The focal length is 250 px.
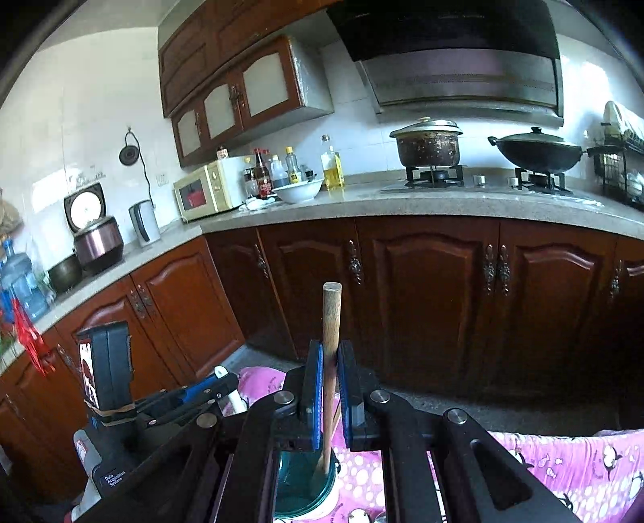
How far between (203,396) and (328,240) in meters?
0.642

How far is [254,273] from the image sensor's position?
1.027m

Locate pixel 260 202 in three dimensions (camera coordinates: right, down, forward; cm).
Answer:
(-27.9, -36.2, 101.0)

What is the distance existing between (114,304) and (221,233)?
22.66 inches

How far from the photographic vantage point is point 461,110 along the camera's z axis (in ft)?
2.404

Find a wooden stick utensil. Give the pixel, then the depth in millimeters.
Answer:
[331, 322], 119 millimeters

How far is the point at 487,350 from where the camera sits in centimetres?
64.7

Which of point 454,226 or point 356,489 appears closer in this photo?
point 356,489

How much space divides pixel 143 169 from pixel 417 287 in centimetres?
167.5

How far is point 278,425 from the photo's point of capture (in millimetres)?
72

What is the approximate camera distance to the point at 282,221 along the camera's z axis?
801 millimetres

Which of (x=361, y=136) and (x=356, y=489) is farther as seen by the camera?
(x=361, y=136)

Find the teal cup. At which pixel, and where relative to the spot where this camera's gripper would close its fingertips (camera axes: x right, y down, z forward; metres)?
(302,487), offset (-0.026, 0.193, 0.085)

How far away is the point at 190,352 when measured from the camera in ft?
3.560

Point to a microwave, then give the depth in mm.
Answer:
[209, 193], 1184 mm

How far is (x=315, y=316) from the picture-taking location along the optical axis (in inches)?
38.27

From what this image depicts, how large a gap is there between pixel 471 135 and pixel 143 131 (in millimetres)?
1869

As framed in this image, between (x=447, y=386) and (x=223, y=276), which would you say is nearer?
(x=447, y=386)

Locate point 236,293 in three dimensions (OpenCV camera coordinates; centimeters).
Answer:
(-43.7, 3.4, 118.0)

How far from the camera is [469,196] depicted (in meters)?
0.490
